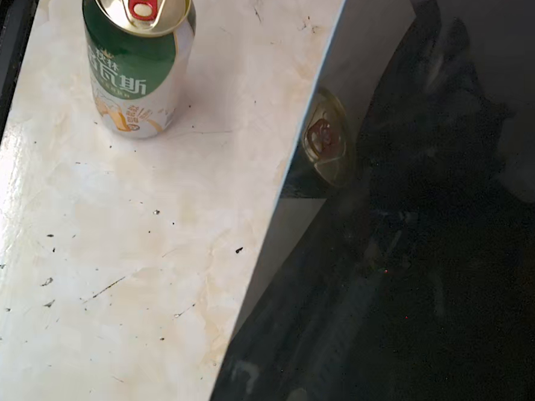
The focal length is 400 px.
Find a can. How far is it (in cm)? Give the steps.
Pixel: (139, 12)
Edge pixels: (88, 47), (194, 35)
Size in the image = sqrt((194 - 88)^2 + (47 - 35)^2) = 107 px
Real size: about 6.2 cm
Distance = focal length * real size / size in the image = 400 * 6.2 / 107 = 23.2 cm
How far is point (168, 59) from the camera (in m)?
0.238
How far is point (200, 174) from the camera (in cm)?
33.1
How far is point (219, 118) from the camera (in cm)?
34.7
